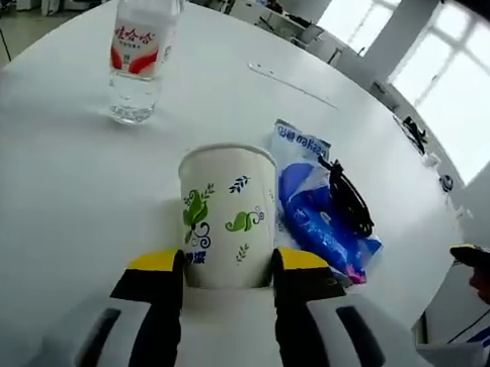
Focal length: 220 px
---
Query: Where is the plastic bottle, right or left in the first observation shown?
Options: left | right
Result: left
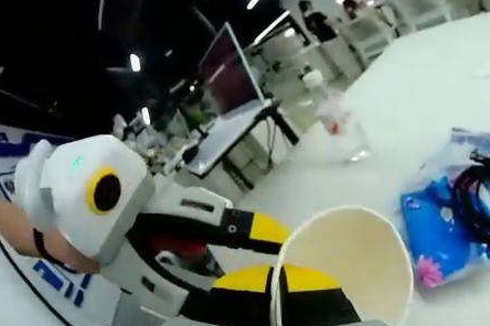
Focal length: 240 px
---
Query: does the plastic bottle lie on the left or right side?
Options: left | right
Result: right
